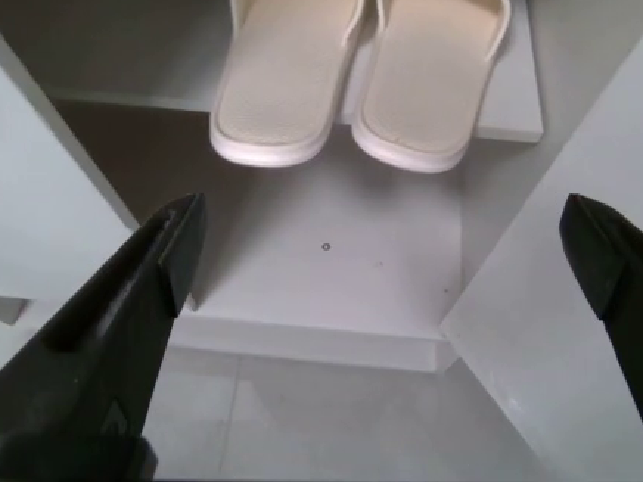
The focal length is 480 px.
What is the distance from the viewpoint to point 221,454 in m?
0.61

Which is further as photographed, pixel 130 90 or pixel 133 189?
pixel 133 189

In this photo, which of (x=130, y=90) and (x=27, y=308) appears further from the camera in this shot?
(x=27, y=308)

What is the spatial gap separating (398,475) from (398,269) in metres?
0.27

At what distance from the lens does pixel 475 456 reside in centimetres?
59.8

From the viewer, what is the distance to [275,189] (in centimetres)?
57.4

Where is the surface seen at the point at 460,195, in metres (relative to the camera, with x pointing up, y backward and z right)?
(0.053, -0.546, 0.161)

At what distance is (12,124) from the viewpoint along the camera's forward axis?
28.2 cm

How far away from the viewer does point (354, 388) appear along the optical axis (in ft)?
2.09

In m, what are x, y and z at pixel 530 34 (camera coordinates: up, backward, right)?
(0.151, -0.337, 0.152)

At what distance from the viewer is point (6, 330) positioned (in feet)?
2.22

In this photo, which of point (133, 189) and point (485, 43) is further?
point (133, 189)

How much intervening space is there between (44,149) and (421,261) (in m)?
0.36

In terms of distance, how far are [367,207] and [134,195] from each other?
0.27m

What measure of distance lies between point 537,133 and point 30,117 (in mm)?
303

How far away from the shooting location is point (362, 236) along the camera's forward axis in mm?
543

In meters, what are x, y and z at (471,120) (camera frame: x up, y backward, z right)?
(0.080, -0.310, 0.099)

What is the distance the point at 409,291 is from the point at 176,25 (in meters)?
0.33

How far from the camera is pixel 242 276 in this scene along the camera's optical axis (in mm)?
535

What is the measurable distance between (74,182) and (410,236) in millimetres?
338

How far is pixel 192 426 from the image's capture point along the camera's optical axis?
0.62 meters
